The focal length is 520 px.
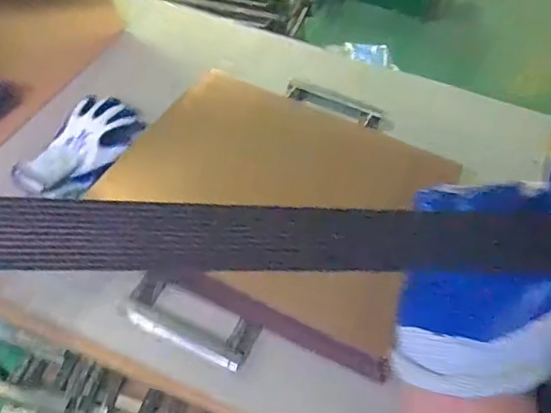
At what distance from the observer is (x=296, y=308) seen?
2.737 ft

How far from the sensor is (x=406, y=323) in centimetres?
29.0

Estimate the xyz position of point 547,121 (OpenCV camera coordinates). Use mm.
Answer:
(469, -146, 902)

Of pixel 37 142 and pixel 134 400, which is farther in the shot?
pixel 134 400

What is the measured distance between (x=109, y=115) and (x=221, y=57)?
12.67 inches

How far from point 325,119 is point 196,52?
1.385ft

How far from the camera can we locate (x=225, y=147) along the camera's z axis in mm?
765

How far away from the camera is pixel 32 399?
117.9 centimetres

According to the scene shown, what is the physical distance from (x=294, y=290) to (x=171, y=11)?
0.590 metres

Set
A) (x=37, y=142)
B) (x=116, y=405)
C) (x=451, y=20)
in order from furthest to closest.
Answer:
(x=451, y=20) → (x=116, y=405) → (x=37, y=142)

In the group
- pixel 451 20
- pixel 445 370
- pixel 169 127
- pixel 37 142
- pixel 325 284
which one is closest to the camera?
pixel 445 370

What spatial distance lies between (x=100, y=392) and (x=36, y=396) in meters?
0.137

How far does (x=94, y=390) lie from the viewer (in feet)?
4.003

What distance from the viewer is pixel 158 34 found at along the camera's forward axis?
1.023m

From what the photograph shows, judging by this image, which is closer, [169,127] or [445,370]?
[445,370]

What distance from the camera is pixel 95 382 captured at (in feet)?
4.016

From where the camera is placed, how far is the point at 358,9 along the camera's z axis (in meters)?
2.267

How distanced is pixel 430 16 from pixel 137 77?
1547 millimetres

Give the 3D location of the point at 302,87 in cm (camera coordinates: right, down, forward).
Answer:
(4.8, -21.0, 92.4)

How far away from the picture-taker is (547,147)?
0.890 meters

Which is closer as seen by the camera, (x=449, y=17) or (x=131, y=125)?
(x=131, y=125)

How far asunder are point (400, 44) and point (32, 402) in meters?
1.910

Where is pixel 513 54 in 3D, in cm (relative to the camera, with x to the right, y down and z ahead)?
(90.7, -57.8, 199.9)
